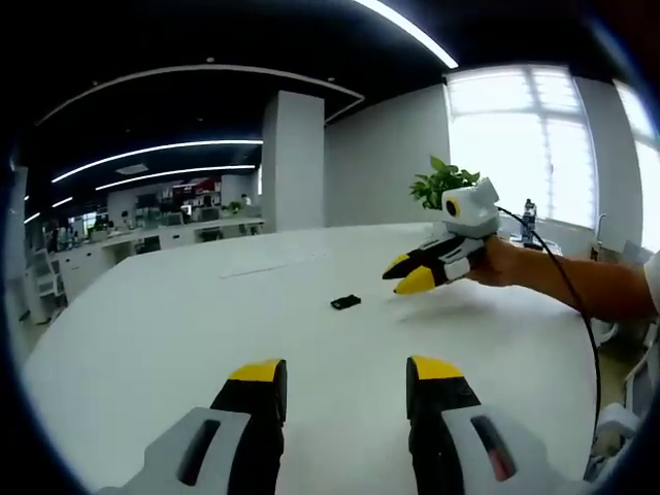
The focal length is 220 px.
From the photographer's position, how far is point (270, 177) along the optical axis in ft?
8.676

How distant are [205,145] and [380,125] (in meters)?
3.554

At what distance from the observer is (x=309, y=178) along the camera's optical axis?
2.787 meters

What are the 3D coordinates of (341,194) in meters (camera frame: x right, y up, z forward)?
(0.050, 1.027, 3.489)

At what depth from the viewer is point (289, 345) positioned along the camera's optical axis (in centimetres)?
19.1

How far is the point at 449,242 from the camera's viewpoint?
11.23 inches

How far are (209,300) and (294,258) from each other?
0.250 m

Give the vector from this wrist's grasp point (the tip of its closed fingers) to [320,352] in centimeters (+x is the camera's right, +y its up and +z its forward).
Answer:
(-1.4, -3.6, 6.1)

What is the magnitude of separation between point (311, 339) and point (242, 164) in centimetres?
550.0

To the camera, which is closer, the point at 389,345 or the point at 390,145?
the point at 389,345

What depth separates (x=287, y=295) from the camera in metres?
0.303

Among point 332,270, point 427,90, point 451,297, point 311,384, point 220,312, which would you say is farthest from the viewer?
point 427,90

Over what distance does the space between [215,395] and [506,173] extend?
252.1cm

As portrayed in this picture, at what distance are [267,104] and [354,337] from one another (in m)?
3.537

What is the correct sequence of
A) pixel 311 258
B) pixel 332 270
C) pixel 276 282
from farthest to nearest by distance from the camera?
1. pixel 311 258
2. pixel 332 270
3. pixel 276 282

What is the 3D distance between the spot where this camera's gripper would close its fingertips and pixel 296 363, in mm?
68

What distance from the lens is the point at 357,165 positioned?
3.115m

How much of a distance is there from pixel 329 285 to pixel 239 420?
0.960 feet

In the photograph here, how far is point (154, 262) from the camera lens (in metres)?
0.438

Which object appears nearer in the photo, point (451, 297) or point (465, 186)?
point (451, 297)

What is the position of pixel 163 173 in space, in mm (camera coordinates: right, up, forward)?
(-4070, 1931, 3557)

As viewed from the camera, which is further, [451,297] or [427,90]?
[427,90]

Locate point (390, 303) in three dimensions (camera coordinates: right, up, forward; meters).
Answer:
(0.068, -0.062, 0.280)

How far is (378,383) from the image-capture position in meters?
0.146

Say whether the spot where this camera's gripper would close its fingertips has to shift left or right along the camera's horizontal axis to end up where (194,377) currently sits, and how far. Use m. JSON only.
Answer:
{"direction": "left", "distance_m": 0.117}

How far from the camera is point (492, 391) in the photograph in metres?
0.115

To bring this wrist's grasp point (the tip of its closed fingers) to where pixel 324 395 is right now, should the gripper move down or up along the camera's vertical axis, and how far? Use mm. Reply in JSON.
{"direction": "down", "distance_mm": 49}
